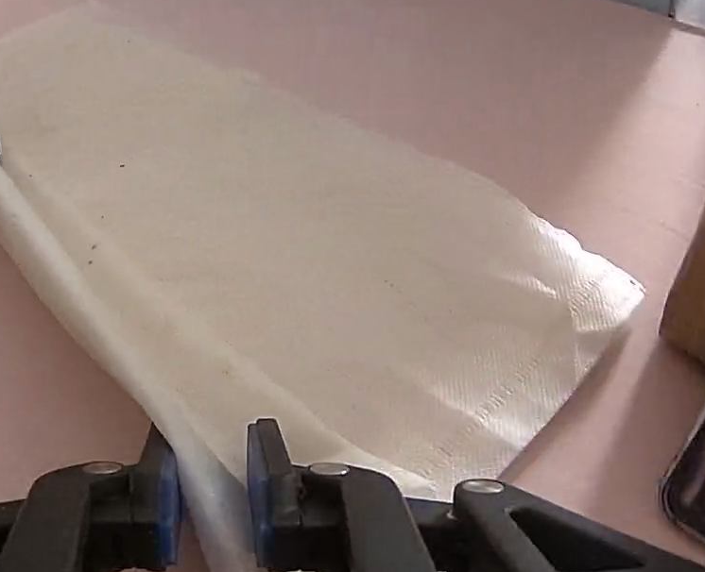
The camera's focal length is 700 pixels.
Need to know the nearer one: the surface at x=697, y=41 or the surface at x=463, y=446. Answer: The surface at x=463, y=446.
ok so the surface at x=542, y=389 and the surface at x=321, y=42, which one is further away from the camera in this shot Answer: The surface at x=321, y=42.
Need the closer of the surface at x=657, y=74 and the surface at x=404, y=158 to the camera. Answer: The surface at x=404, y=158.
